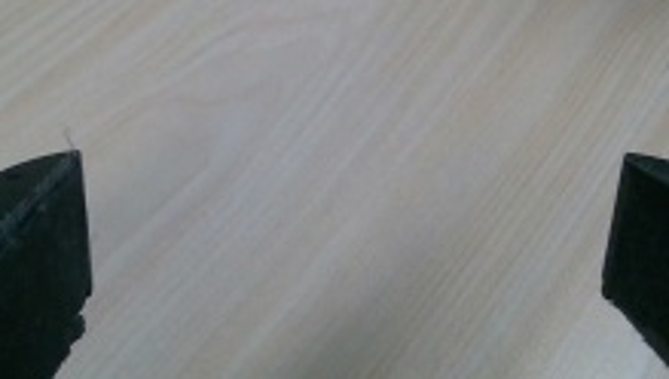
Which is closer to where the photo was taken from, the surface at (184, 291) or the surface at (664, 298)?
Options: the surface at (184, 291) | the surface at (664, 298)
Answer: the surface at (664, 298)
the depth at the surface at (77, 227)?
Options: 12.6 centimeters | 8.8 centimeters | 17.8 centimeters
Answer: 8.8 centimeters
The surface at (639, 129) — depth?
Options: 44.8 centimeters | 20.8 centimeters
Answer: 20.8 centimeters
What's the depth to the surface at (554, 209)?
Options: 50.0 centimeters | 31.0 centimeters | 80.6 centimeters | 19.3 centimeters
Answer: 19.3 centimeters
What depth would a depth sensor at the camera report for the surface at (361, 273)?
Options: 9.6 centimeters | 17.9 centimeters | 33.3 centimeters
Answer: 17.9 centimeters
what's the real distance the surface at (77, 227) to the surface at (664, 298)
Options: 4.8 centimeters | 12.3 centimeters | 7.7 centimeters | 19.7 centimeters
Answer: 7.7 centimeters
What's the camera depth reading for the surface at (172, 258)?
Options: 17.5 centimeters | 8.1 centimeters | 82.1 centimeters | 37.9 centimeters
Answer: 17.5 centimeters
